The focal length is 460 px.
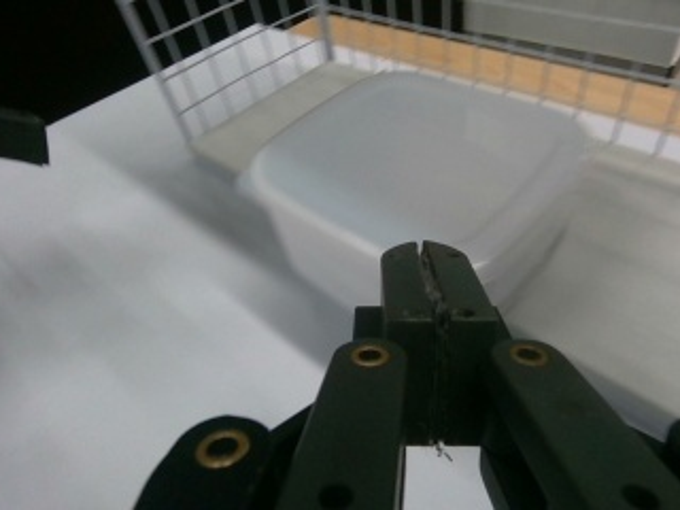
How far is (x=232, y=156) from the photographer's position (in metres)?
0.333

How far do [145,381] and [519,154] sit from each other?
20.7 centimetres

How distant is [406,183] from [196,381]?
0.459 feet

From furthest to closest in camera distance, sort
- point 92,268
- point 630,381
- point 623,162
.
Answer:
point 92,268 → point 623,162 → point 630,381

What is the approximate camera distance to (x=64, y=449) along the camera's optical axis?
8.66 inches

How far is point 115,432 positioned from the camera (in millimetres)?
221

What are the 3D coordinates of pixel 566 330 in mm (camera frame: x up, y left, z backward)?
(-33, -99, -193)

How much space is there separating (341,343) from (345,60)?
0.298m

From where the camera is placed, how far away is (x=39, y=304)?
28.7 cm

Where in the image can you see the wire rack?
(251, 64)

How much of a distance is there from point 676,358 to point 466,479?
0.324ft

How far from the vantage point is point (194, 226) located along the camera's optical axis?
31.2 centimetres

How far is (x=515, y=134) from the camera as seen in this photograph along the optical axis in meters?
0.197

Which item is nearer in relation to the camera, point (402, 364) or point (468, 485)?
point (402, 364)

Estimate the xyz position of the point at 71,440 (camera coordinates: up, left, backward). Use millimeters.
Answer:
(-85, 122, -222)

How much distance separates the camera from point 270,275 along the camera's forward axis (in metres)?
0.270

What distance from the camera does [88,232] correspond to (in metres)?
0.327
